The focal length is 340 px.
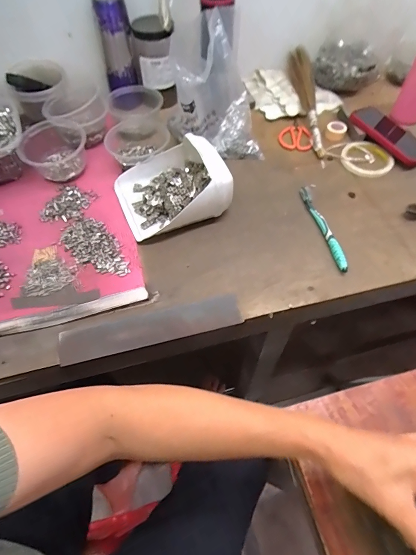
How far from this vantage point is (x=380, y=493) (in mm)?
279

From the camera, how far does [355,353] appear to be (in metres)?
1.02

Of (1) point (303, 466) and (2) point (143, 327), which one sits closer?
(1) point (303, 466)

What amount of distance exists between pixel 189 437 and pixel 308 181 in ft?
1.63

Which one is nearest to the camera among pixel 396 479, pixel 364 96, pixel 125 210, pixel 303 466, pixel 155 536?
pixel 396 479

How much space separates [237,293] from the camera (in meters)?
0.50

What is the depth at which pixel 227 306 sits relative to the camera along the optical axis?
1.591ft

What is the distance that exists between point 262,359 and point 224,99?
496 millimetres

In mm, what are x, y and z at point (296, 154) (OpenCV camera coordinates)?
(176, -244, 675)

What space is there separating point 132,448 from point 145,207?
0.37 metres

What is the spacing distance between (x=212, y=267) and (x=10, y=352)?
0.991 ft

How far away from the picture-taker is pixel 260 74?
0.79 meters

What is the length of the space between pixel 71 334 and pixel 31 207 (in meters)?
0.26

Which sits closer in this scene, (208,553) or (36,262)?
(208,553)

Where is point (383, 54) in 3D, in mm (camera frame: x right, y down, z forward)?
(362, -459, 700)

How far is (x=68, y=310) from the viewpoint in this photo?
1.561ft

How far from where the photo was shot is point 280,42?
85.3 cm

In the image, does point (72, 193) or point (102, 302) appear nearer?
point (102, 302)

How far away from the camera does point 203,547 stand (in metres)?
0.44

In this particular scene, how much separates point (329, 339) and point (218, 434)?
0.86 m

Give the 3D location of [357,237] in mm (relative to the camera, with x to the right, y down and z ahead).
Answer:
(245, -67, 560)

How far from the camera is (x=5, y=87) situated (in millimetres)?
641

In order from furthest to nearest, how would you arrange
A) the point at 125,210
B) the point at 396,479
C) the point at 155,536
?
1. the point at 125,210
2. the point at 155,536
3. the point at 396,479
